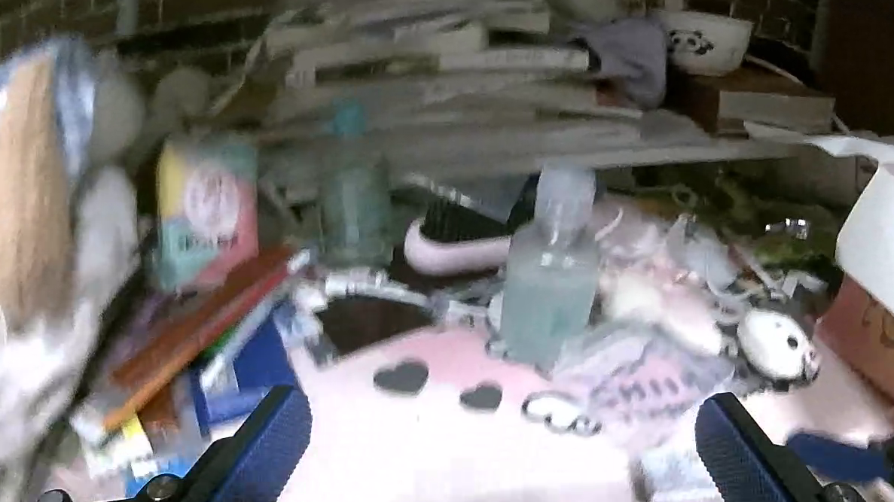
the bottle at pixel x=550, y=285_width: 2in.
